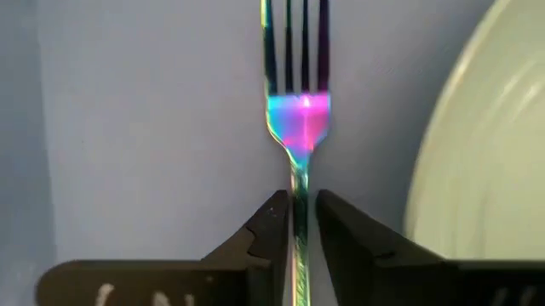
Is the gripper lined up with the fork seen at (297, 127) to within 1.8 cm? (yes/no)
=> No
